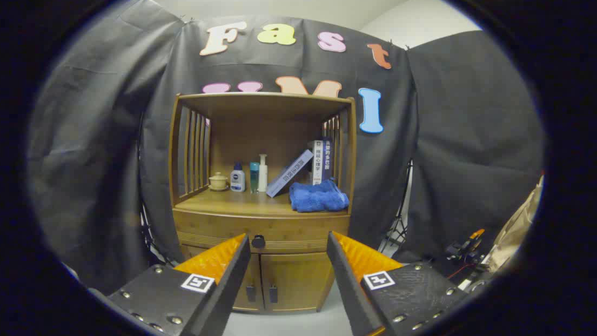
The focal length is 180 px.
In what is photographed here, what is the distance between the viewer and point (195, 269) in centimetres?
7.6

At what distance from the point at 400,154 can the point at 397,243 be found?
89.1cm

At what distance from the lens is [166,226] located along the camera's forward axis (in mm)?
720

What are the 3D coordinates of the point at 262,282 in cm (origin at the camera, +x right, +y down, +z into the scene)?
(-12.0, 46.3, 49.1)

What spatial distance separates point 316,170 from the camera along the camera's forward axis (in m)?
0.68

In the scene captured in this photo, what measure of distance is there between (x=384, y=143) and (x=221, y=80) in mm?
976

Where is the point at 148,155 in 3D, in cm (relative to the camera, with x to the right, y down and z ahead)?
(-77.3, -7.7, 66.9)

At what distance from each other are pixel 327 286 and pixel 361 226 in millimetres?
561

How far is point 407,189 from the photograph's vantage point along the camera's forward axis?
1.09m

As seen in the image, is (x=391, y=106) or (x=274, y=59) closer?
(x=274, y=59)

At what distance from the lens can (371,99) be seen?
92.0 centimetres

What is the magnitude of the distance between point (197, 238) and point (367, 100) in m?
1.11

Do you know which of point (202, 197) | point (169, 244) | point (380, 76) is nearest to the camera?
point (202, 197)

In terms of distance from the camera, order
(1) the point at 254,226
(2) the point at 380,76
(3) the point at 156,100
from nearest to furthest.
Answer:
1. (1) the point at 254,226
2. (3) the point at 156,100
3. (2) the point at 380,76

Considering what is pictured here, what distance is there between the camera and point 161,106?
26.17 inches

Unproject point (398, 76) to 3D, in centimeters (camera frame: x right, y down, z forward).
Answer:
(72.8, -74.7, 96.0)

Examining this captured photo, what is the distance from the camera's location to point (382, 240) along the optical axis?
112.5cm

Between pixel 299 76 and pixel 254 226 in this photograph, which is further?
pixel 299 76

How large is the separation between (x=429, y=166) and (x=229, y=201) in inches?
44.65

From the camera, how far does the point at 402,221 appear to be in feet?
3.75

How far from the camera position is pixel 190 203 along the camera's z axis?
1.617ft

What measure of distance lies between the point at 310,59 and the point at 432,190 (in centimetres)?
116.9

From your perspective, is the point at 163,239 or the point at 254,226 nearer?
the point at 254,226
